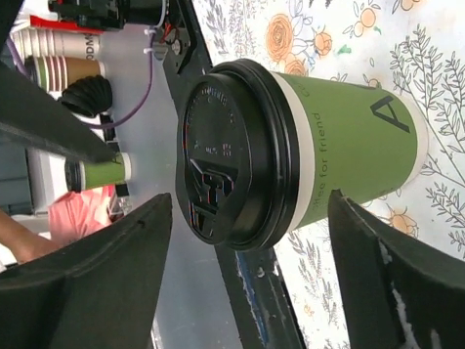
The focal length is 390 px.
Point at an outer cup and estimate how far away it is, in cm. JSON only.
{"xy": [54, 72], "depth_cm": 88.0}
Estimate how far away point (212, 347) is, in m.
0.525
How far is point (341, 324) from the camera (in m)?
0.295
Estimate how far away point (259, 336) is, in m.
0.405
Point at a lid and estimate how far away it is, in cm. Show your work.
Pixel: (236, 162)
Opposite edges: (237, 61), (237, 248)
Size in pixels = 248 - 61 = 187 px
True size ≈ 8.3 cm
Distance from the camera = focal length · true size / size in pixels = 390 · 8.3 / 187 = 17.3 cm
